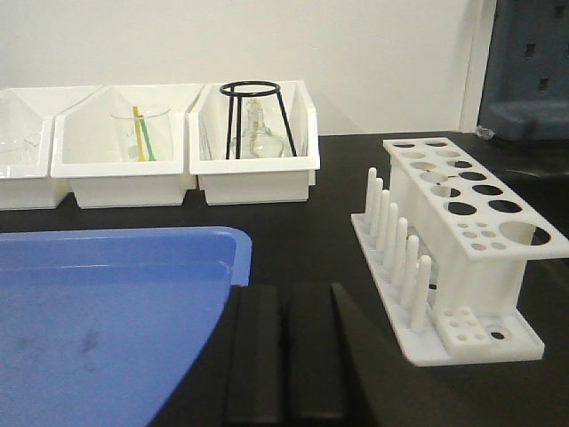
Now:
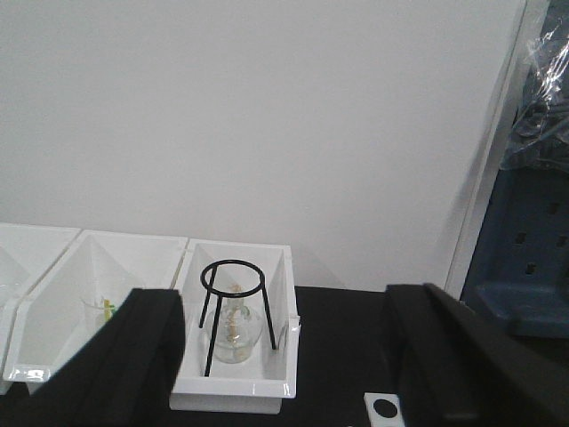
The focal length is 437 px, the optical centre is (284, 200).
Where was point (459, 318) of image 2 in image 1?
on the gripper
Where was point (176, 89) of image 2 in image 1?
out of view
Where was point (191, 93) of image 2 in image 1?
out of view
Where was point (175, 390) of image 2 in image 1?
[209, 170]
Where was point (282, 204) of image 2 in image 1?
[291, 46]
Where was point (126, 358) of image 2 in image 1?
on the gripper
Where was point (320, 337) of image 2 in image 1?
[341, 160]
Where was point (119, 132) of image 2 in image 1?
out of view
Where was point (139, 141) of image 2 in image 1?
out of view
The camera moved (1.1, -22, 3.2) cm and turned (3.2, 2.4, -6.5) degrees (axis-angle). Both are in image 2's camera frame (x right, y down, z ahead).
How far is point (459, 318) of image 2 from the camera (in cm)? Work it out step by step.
In image 1: it moves with the camera, so can't triangulate
Estimated depth ~ 9.0 cm
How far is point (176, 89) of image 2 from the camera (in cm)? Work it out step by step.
In image 1: out of view, so can't triangulate
Estimated depth ~ 64.0 cm
